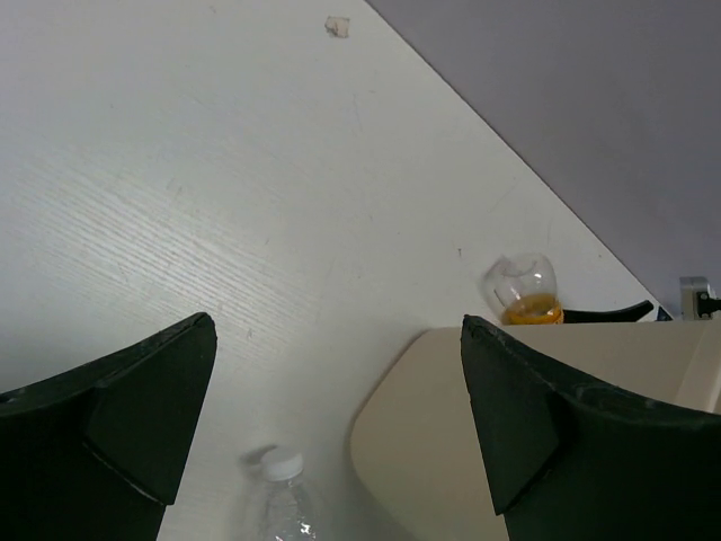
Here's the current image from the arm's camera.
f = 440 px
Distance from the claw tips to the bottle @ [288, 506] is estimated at 0.283 m.
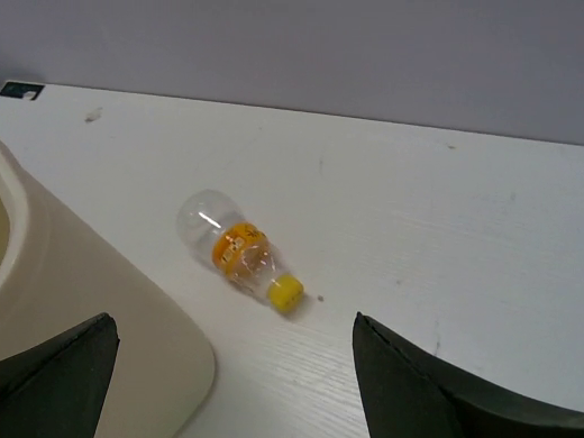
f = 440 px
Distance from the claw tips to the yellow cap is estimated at 0.248 m.
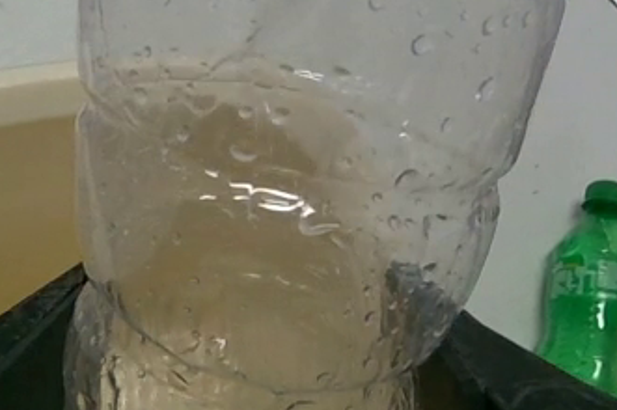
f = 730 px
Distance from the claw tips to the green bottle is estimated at 0.394 m.
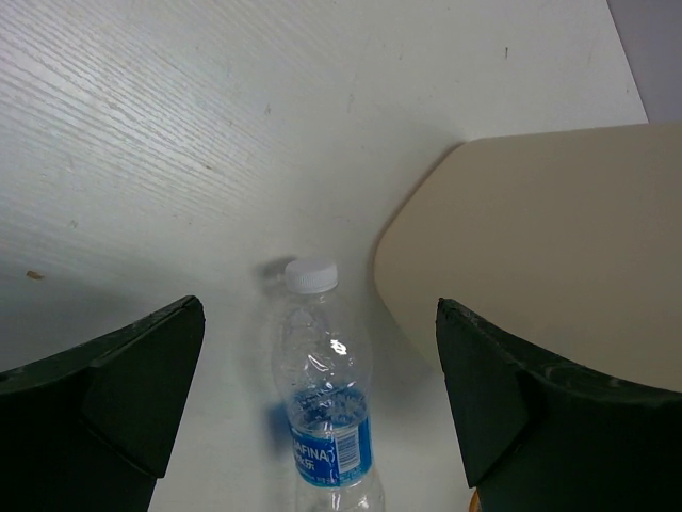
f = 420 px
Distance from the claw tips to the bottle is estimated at 0.128 m.
